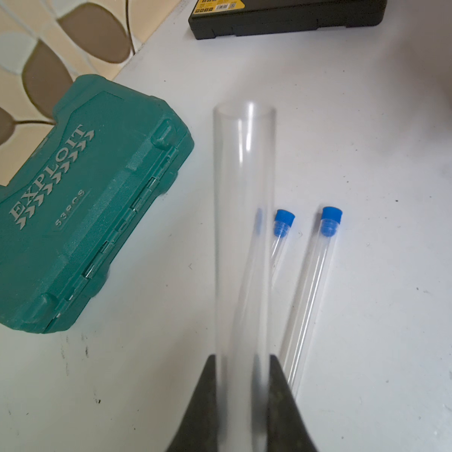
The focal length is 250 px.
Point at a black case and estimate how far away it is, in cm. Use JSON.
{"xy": [264, 16], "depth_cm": 30.3}
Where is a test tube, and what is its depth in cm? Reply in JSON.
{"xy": [302, 317], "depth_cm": 19.4}
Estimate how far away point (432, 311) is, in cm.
17.2
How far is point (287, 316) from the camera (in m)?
0.197
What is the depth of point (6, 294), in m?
0.219
